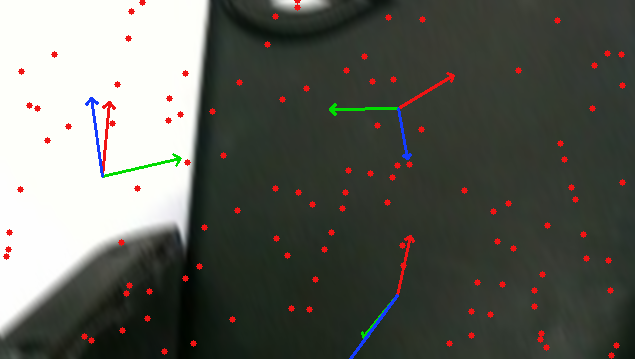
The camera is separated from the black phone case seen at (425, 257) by 8.8 centimeters.
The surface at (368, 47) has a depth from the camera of 9.6 centimeters.
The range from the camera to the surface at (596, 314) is 8.3 centimeters.
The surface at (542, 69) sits 9.5 centimeters from the camera.
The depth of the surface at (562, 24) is 9.8 centimeters.
